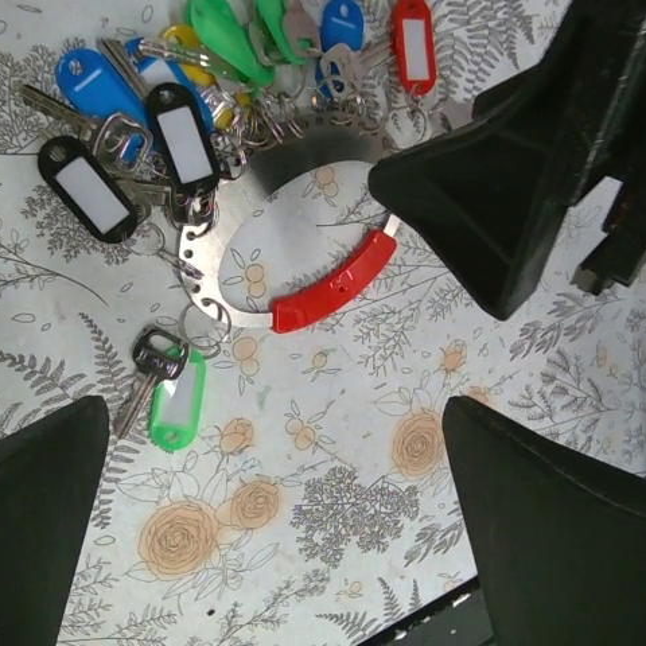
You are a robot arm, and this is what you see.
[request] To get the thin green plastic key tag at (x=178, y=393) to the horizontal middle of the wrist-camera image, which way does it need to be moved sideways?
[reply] right
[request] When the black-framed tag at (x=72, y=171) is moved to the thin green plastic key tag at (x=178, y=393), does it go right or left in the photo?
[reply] right
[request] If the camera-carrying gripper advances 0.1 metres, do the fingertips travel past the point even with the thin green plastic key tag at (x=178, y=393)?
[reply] yes
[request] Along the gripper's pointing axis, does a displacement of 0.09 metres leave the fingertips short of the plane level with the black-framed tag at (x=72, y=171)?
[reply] yes
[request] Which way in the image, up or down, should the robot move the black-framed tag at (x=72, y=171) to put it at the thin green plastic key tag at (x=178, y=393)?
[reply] down
